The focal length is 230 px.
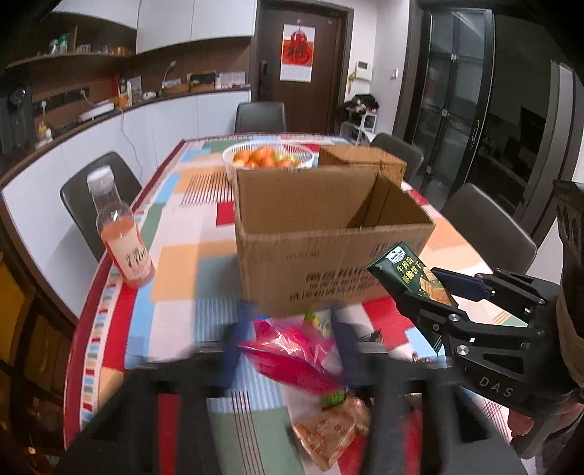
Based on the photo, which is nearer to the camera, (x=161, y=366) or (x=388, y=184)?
(x=161, y=366)

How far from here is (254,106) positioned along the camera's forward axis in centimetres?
143.4

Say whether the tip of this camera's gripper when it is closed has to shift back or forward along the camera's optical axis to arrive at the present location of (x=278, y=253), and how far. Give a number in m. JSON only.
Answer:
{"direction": "forward", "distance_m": 0.072}

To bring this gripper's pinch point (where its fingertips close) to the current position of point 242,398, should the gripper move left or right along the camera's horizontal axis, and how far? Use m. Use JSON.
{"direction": "left", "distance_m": 0.053}

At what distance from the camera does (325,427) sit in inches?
6.54

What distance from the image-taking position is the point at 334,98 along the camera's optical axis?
1.998m

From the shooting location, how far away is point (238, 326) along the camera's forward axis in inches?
3.76

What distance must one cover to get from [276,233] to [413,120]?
1.890 meters

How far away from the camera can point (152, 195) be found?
20.17 inches

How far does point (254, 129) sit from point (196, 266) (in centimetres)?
143.9

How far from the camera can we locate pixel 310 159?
591 millimetres

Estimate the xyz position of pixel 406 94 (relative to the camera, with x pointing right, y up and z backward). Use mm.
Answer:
(992, 1310, -1381)

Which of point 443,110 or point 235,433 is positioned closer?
point 235,433

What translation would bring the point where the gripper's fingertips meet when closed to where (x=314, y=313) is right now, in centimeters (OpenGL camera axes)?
(3.4, -5.6, -17.1)

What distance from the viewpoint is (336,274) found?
0.245m

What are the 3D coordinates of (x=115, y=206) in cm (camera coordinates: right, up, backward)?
(-23.6, 5.6, -23.5)

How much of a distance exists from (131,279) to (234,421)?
0.850 feet

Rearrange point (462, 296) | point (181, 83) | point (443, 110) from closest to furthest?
point (462, 296), point (443, 110), point (181, 83)

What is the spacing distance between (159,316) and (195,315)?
0.057 meters

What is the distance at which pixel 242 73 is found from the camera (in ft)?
5.065

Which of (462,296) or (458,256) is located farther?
(458,256)

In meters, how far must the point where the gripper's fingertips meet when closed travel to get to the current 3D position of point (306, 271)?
0.103

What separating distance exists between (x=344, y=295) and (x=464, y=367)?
0.216 meters

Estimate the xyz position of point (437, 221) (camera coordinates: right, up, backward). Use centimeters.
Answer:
(41.1, 7.6, -52.6)

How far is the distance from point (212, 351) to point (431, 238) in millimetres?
539

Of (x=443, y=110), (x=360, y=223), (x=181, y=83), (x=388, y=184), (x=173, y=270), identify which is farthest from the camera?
(x=181, y=83)

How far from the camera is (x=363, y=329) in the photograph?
28.7cm
